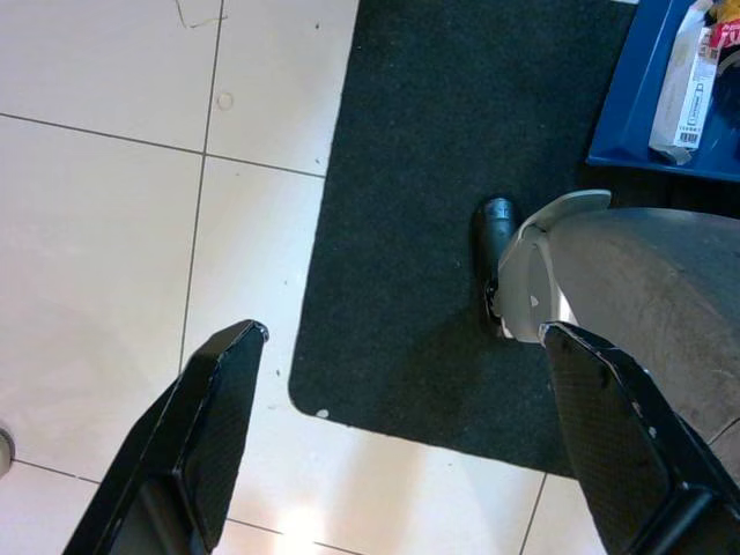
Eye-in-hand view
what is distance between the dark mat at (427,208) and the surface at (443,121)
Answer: It's about 11.4cm.
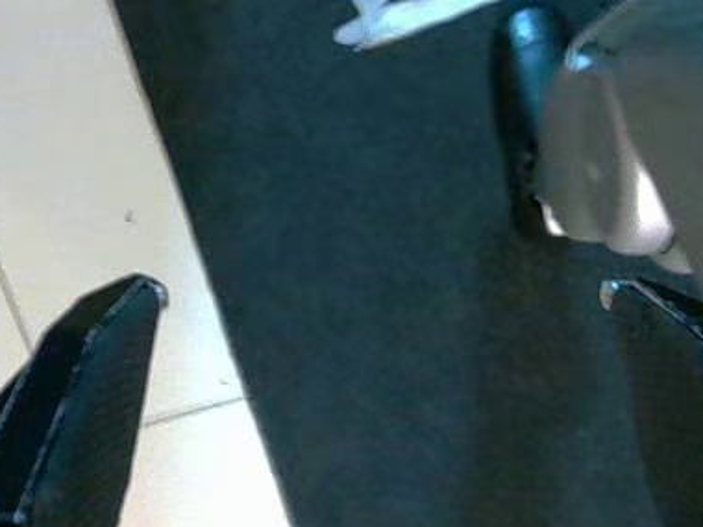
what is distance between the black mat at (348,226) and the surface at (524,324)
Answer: It's about 17.5cm.
